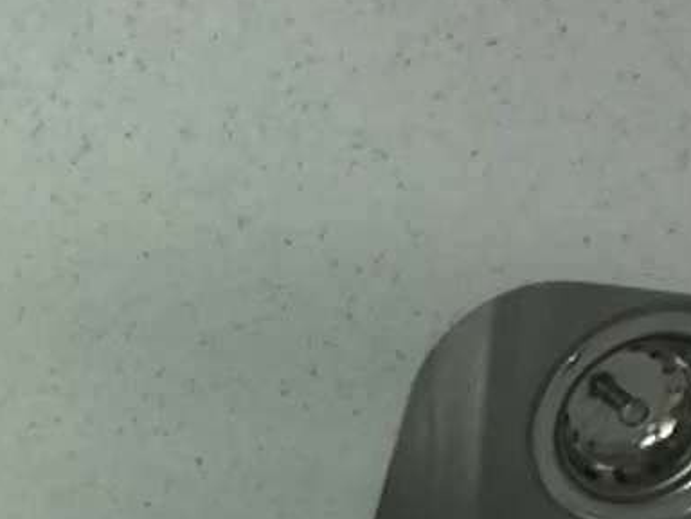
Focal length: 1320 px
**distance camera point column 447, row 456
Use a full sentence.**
Point column 447, row 456 lies at roughly 64.8 cm from the camera.

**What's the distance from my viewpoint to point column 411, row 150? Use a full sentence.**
The distance between the lens and point column 411, row 150 is 41.7 cm.

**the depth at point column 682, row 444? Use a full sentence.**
Point column 682, row 444 is at a depth of 69.3 cm.

